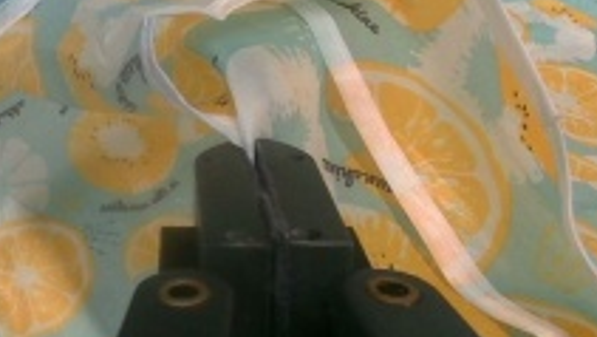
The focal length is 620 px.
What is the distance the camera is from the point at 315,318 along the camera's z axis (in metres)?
0.082

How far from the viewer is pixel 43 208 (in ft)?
0.700

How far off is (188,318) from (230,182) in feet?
0.118

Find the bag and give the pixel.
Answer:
(445, 128)

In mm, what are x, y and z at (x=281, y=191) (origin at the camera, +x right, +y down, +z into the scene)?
(-3, 3, 94)

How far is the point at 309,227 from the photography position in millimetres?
85

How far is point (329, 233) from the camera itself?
84 mm

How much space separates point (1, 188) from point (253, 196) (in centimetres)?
15.3

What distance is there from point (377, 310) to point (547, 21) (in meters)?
0.271

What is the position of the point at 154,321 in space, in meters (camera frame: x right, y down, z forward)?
(-0.016, 0.017, 0.066)

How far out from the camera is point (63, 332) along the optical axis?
0.211 meters

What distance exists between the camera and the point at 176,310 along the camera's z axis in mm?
68

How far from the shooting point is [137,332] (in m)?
0.063

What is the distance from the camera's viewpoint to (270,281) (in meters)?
0.082
